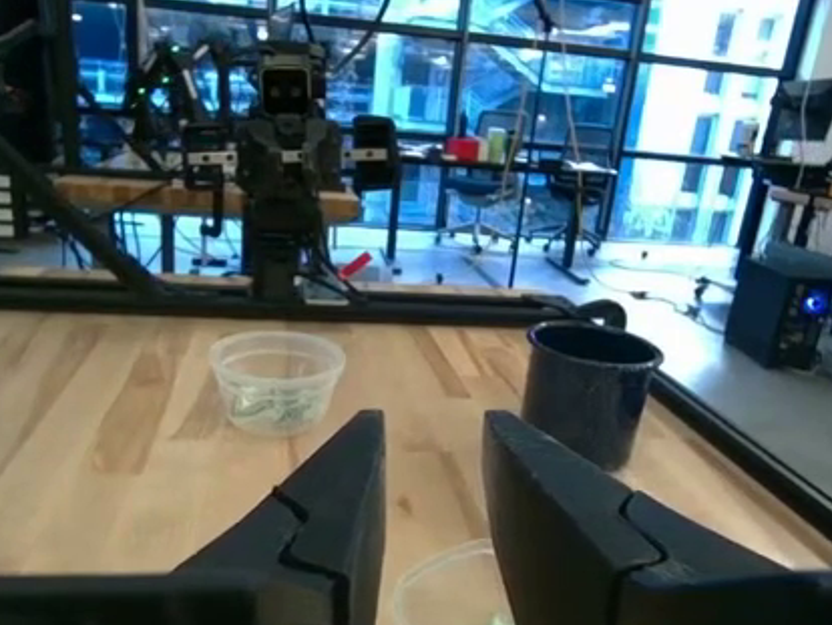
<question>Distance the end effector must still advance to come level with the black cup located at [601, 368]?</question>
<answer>0.322m</answer>
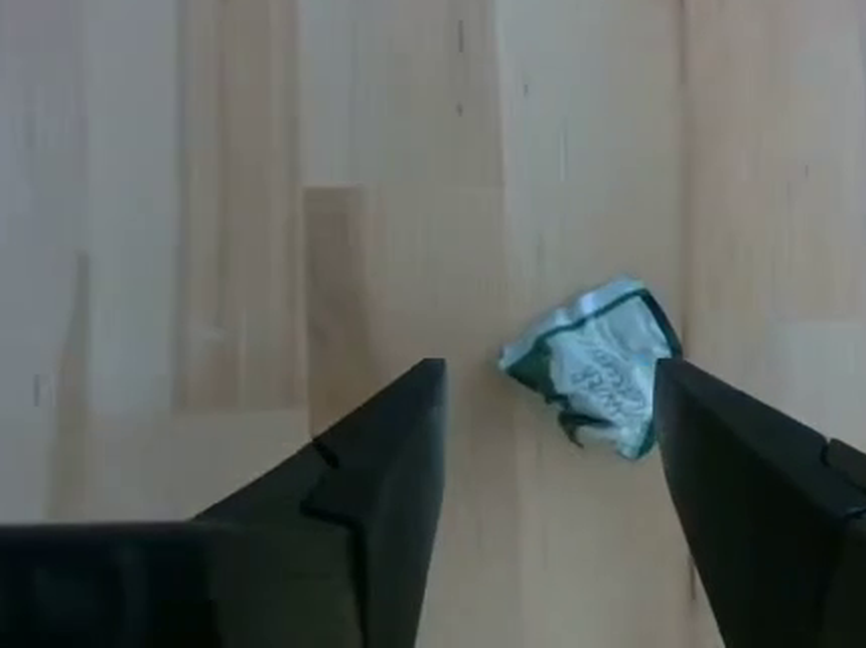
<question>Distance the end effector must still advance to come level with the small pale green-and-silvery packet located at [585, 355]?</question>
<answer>0.028m</answer>
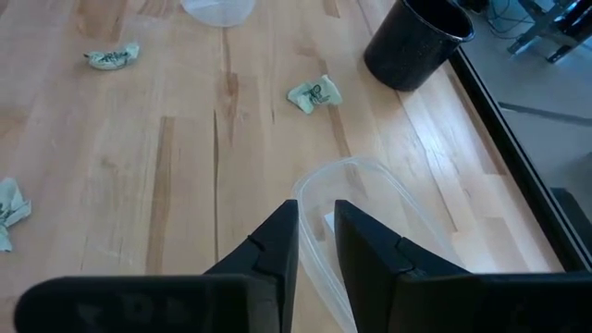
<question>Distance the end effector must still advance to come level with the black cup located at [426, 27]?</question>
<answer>0.246m</answer>
